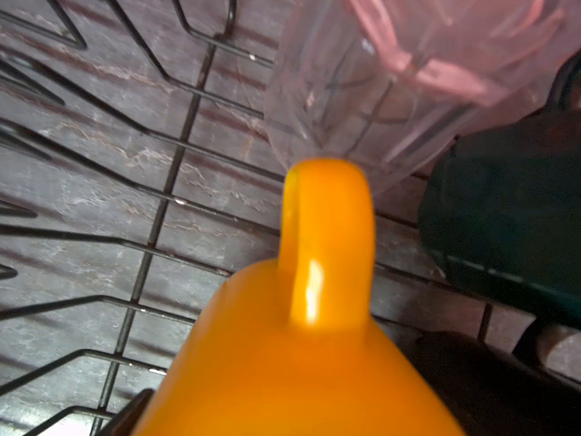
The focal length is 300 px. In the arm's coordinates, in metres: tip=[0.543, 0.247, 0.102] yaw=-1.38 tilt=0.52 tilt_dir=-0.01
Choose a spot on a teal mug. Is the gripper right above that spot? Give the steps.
Teal mug: at (574, 232)
Where the gripper would land: (266, 338)
Gap right in the picture ≈ 0.076 m
Gap up in the picture ≈ 0.051 m
Picture right, in the arm's axes = (cos(yaw), sin(yaw)) = (cos(-1.38), sin(-1.38)) = (0.190, -0.982)
Picture up, in the arm's axes = (-sin(yaw), cos(yaw)) = (0.982, 0.190)
Move = gap right × picture right + gap up × picture up = 0.076 × (0.190, -0.982) + 0.051 × (0.982, 0.190) = (0.065, -0.065) m
Target = tip + move = (0.543, 0.247) + (0.065, -0.065) = (0.608, 0.182) m
Distance to move = √(0.065² + (-0.065)²) = 0.092 m
Lined up (within 0.02 m)? 0.092 ≥ 0.02, so no
